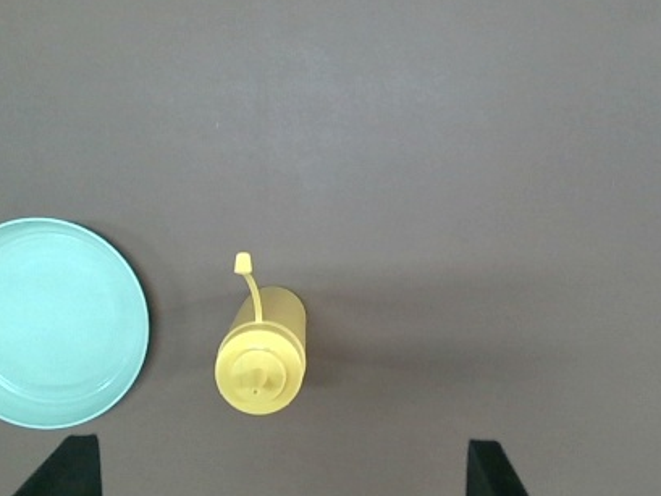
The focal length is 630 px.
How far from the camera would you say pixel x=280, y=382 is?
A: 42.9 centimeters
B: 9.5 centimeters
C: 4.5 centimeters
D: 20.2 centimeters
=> A
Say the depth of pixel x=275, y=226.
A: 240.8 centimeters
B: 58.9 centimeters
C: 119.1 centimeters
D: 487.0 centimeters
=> B
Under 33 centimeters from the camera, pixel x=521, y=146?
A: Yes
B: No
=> B
